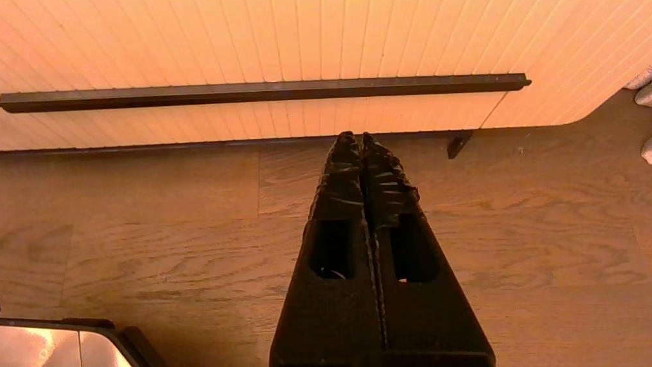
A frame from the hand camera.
Input: Measure how far point (x=581, y=168) and point (x=113, y=271) are from each other. In meters, please. Digits only.
Output: 0.807
Input: Measure how far point (x=476, y=245) and point (x=30, y=282) are from each other. In meters, please. Digits only.
Output: 0.731
Input: Measure how far point (x=21, y=223) and point (x=590, y=135) are from each other. In meters, please. Digits only.
Output: 1.018
Input: What is the depth value of point (x=41, y=289)? In meters, please. Digits only.
Output: 0.669
Input: What's the camera depth reading for point (x=581, y=168)? In meters, please. Digits only.
Output: 0.713
Input: How far away from the viewer does point (x=476, y=245) sit? In meters, please. Digits only.
Output: 0.675
Input: If I'm looking through this camera, how far away is point (x=113, y=271)? In meters, please. Digits only.
Output: 0.680
